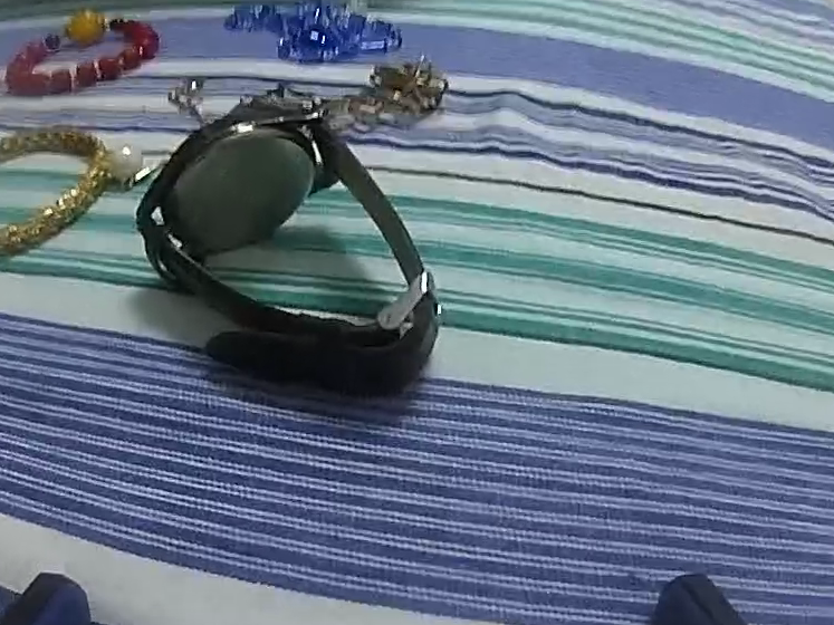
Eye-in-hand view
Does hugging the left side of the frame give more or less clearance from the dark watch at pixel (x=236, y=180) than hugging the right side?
Less.
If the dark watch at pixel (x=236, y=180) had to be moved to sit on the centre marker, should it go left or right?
Right.
